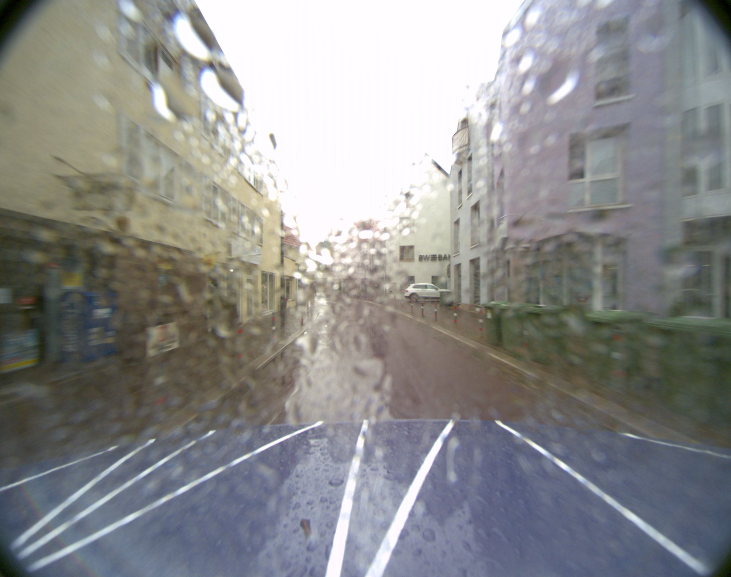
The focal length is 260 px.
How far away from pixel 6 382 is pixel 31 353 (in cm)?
48

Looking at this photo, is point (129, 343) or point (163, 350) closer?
point (129, 343)

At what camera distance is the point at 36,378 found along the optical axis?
13.6 feet

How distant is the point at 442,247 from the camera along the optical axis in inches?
1061

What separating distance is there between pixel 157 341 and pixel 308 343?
376cm

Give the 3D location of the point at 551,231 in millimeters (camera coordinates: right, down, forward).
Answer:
(5327, -1740, 7423)

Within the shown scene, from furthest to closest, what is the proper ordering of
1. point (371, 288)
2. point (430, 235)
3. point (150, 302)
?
point (371, 288)
point (430, 235)
point (150, 302)

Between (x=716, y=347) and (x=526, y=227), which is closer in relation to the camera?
(x=716, y=347)

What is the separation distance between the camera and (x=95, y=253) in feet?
15.7

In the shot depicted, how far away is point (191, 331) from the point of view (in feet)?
24.7

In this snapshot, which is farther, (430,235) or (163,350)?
(430,235)

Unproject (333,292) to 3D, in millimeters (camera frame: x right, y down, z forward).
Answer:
(-5046, 163, 38910)

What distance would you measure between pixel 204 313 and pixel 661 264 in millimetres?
12822

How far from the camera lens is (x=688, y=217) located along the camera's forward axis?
21.5 ft

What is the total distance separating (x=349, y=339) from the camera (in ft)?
27.6

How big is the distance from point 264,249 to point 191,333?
688 cm

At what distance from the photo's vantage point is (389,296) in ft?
92.7

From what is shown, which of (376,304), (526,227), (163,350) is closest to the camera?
(163,350)

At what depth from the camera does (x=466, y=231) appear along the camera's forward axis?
1460 cm

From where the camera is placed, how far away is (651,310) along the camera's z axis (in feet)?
21.9

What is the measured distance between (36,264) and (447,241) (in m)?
26.9

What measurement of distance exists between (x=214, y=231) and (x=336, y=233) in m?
32.4

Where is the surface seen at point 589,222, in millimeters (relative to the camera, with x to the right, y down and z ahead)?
(6137, -1900, 7076)
